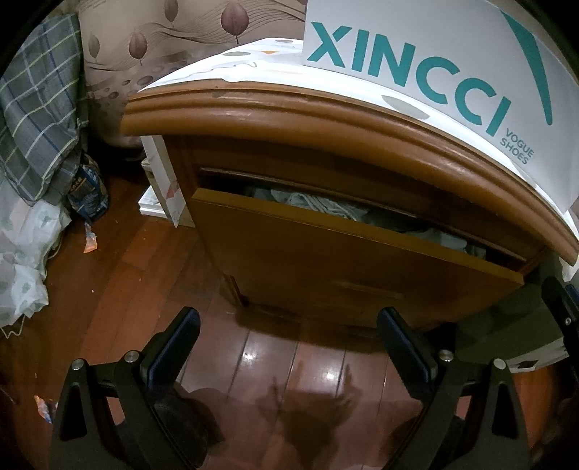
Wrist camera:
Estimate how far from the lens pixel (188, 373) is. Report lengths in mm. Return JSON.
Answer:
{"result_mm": 418}
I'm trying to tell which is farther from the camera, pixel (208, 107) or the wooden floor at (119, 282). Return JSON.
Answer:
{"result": "wooden floor at (119, 282)"}
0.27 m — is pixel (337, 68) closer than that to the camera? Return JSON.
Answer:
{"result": true}
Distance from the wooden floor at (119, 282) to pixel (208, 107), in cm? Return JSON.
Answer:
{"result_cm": 64.2}
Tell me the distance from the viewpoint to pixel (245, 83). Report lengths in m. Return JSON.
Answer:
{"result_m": 0.101}
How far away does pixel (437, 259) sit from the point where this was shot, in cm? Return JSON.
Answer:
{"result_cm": 16.6}
